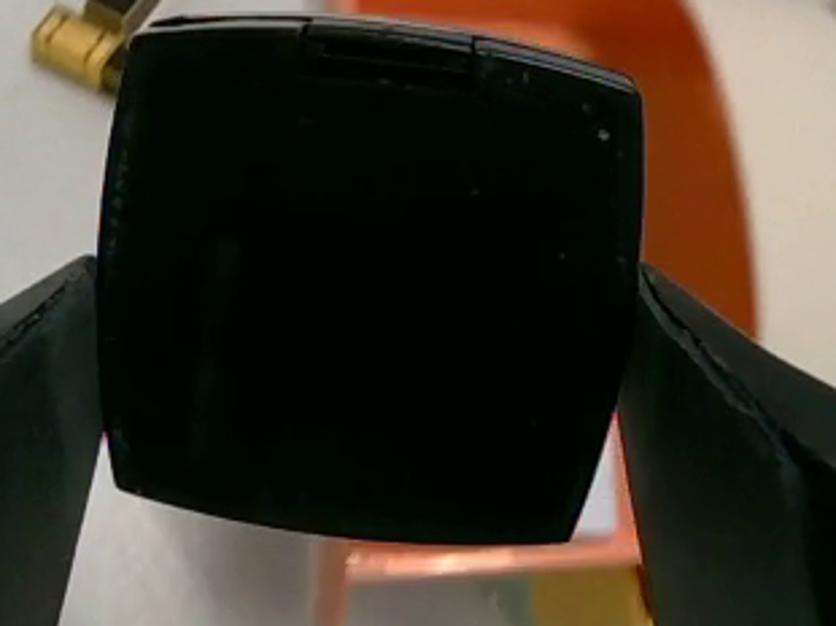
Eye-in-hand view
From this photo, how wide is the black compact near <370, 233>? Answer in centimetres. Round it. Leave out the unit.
7

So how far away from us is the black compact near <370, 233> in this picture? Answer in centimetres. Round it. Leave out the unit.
13

